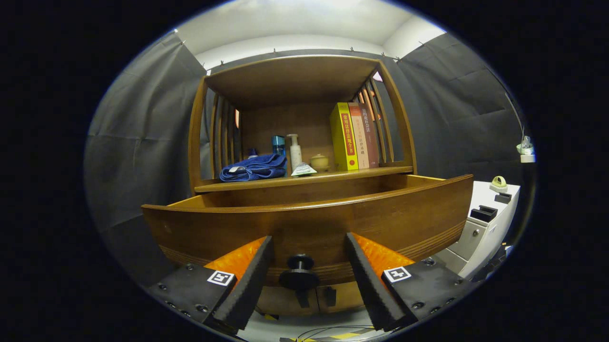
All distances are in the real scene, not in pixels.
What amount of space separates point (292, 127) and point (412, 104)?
1.16m

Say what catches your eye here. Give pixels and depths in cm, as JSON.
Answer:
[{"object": "blue cloth", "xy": [253, 167], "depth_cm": 43.9}, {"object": "countertop", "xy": [304, 180], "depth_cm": 32.8}, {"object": "pulled-out drawer", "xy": [309, 223], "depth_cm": 14.4}]

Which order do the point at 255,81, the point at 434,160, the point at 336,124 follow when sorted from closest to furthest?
the point at 255,81 < the point at 336,124 < the point at 434,160

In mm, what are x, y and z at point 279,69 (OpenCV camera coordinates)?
(-92, -370, 359)

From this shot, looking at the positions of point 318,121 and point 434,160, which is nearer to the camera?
point 318,121

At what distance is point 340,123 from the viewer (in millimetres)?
509

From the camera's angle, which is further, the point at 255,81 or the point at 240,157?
the point at 240,157

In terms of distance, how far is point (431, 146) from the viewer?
0.97m

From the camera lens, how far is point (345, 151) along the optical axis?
1.695 feet

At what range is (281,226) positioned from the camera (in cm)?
14.3

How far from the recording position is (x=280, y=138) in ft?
2.12

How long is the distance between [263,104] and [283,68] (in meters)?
0.31

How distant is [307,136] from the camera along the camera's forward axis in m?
0.69

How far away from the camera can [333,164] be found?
699 millimetres

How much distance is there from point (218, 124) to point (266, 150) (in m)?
0.27

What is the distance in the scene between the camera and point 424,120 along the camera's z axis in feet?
3.21

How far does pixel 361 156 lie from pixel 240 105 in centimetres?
58.1

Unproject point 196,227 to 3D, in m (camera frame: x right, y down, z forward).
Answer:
(-0.143, 0.080, 0.143)
